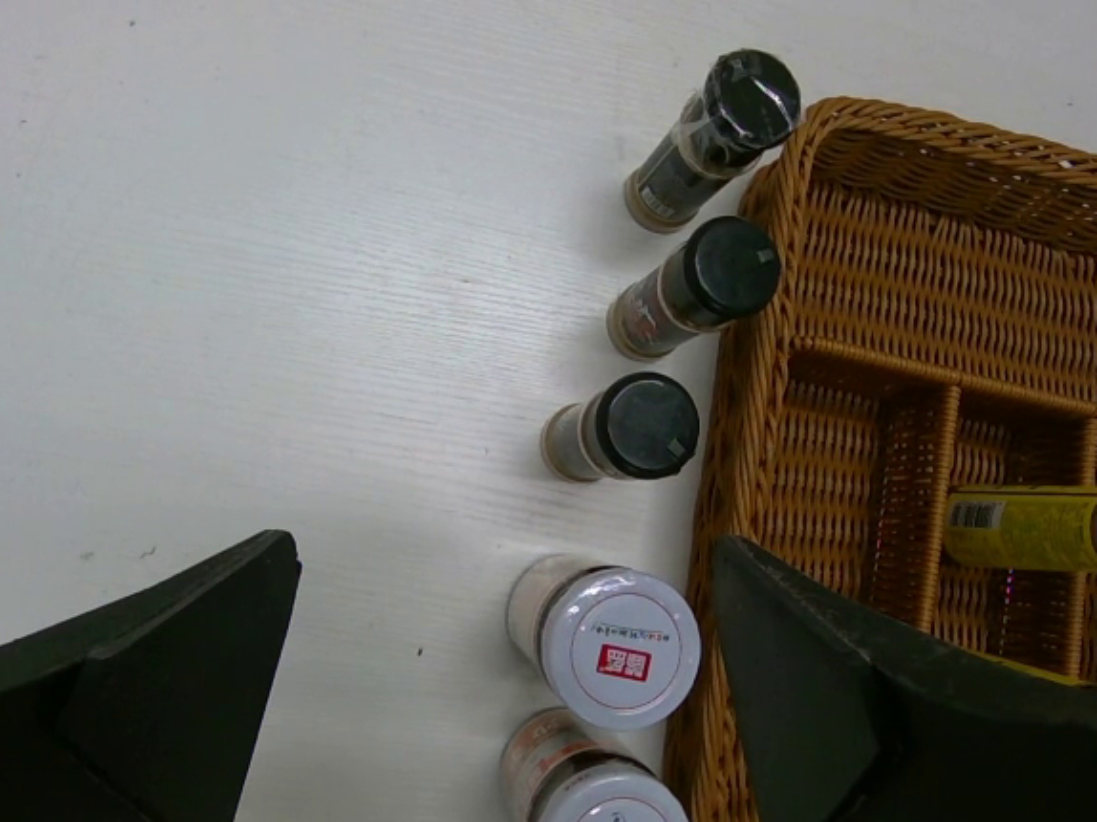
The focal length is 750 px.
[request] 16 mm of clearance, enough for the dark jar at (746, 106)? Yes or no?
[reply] no
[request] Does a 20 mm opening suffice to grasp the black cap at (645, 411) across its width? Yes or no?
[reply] no
